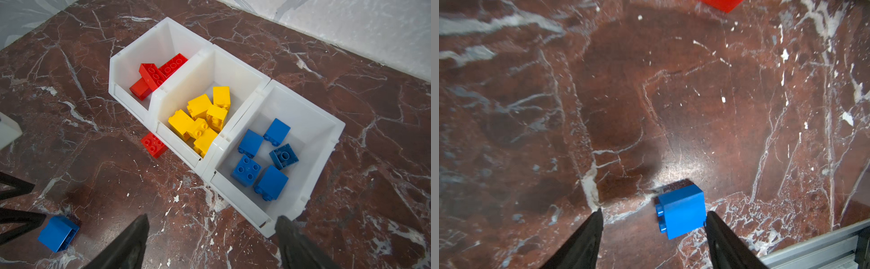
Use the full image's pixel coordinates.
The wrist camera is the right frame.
the loose blue brick @ (x=681, y=209) horizontal side vs hand:
right
the loose blue brick @ (x=681, y=209) depth from viewpoint:
0.131m
